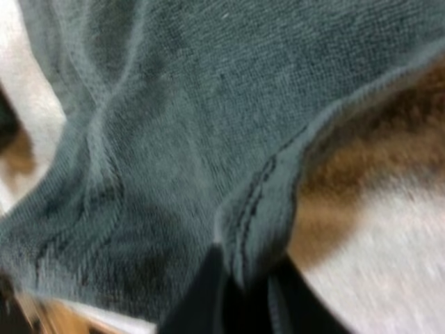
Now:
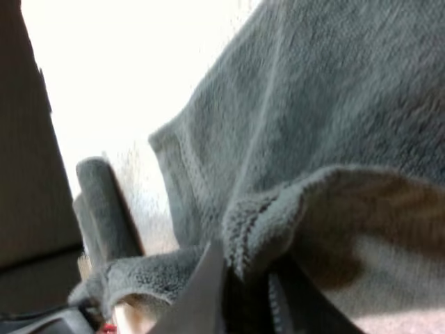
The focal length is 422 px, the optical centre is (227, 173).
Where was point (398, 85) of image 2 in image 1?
out of view
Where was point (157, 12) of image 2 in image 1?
out of view
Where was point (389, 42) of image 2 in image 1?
out of view
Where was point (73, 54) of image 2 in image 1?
out of view
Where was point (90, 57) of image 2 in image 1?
out of view
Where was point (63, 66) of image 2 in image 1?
out of view
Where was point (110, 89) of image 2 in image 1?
out of view
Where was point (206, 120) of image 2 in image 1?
out of view
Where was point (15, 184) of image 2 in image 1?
out of view
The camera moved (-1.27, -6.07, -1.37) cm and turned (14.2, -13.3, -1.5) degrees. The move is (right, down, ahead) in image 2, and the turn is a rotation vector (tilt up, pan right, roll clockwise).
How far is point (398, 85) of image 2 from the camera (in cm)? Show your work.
Match in image 1: out of view, so can't triangulate
Estimated depth ≈ 16.7 cm
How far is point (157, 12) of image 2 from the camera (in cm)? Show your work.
Match in image 1: out of view, so can't triangulate
Estimated depth ≈ 30.6 cm
